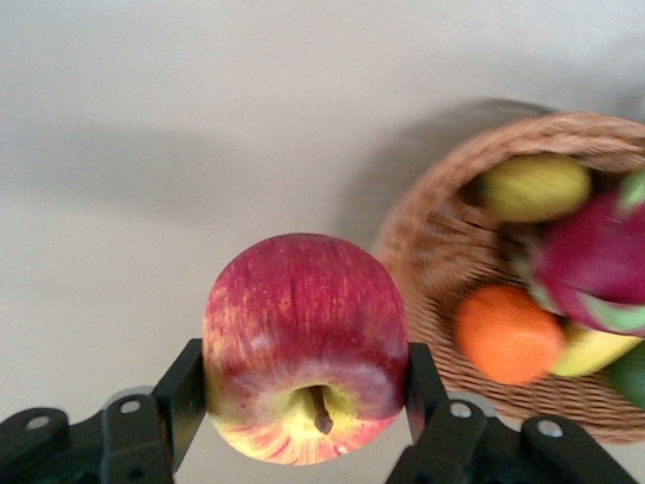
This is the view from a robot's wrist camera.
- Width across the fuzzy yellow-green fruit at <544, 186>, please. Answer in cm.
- 4.4 centimeters.
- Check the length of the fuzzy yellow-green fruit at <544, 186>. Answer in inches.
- 2.7 inches.
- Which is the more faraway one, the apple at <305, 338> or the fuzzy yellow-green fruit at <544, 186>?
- The fuzzy yellow-green fruit.
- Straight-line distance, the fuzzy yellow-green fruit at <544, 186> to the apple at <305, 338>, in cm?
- 21.9 centimeters.
